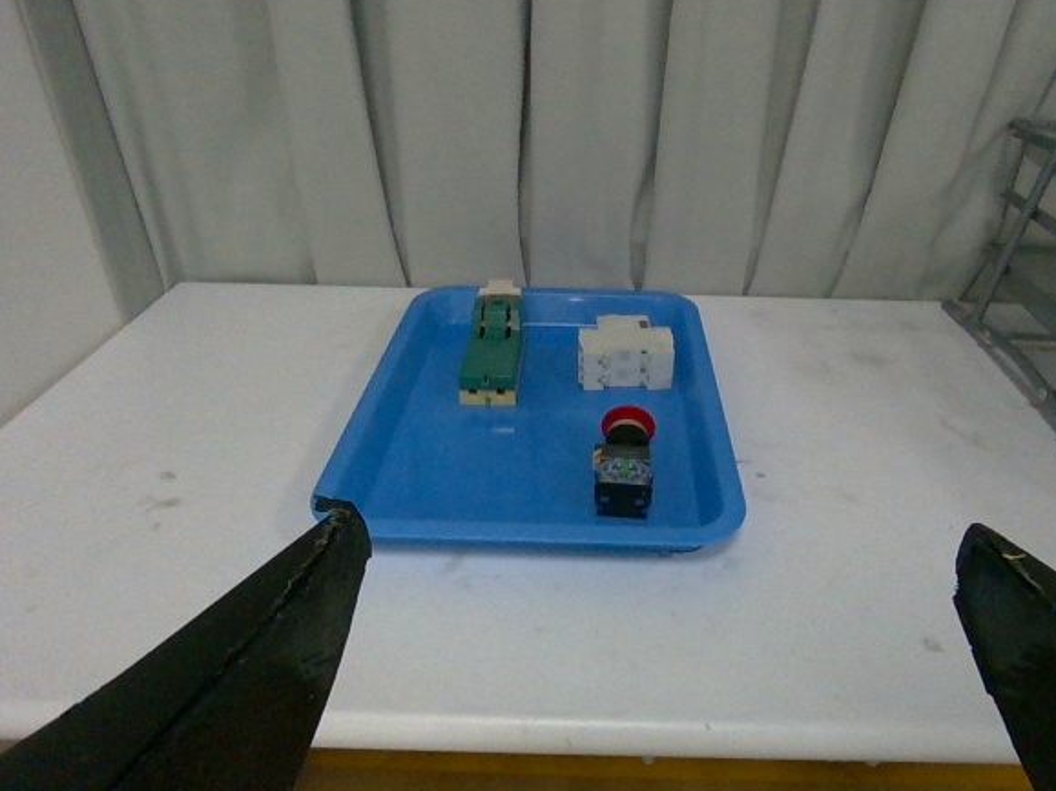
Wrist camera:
the component seen at (626, 352) width estimate (centimetres) = 7.6
camera range to the component seen at (626, 352) (centimetres) = 58.2
